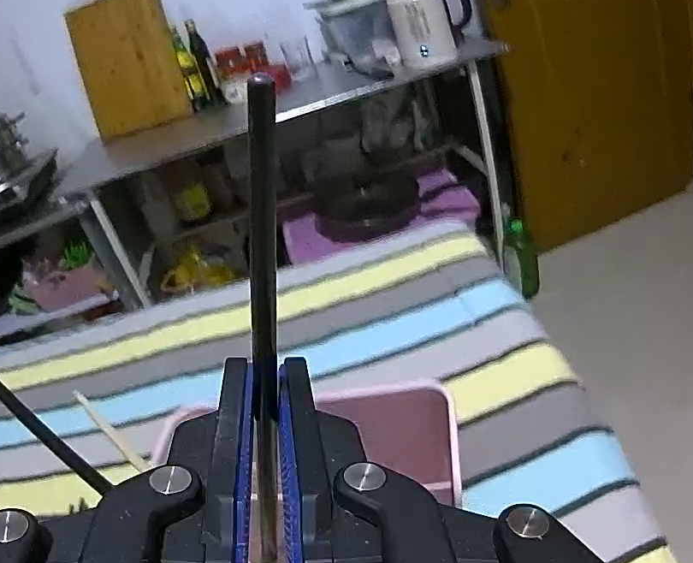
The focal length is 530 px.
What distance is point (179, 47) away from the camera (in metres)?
1.395

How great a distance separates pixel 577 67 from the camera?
136.6 cm

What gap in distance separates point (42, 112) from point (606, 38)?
5.901 feet

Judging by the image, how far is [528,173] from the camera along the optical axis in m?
1.497

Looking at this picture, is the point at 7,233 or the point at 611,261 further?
the point at 611,261

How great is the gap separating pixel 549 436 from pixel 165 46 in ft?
4.737

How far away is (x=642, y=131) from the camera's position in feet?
5.062

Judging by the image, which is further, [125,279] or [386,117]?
[386,117]

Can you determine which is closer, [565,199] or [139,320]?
[139,320]

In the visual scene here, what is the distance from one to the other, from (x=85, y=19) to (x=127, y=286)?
2.717ft

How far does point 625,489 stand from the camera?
0.292 meters

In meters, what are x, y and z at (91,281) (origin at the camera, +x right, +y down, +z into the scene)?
(-0.664, 0.008, 1.263)

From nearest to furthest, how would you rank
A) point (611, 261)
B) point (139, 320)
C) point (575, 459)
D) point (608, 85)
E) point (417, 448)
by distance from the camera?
point (417, 448) < point (575, 459) < point (139, 320) < point (608, 85) < point (611, 261)

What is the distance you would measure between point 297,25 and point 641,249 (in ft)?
4.340

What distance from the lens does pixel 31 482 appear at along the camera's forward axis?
16.44 inches

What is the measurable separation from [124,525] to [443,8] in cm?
128.5

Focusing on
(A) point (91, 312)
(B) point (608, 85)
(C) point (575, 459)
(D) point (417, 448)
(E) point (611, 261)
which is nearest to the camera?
(D) point (417, 448)

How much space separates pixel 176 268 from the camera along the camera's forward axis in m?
1.590

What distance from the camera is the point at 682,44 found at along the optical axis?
142.5 cm

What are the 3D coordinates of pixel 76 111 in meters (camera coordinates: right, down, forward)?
(-0.847, -0.538, 1.449)

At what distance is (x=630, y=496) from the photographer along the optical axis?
288mm

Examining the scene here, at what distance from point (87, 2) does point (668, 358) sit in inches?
75.79

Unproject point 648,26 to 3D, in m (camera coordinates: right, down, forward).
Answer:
(1.024, -0.783, 1.358)
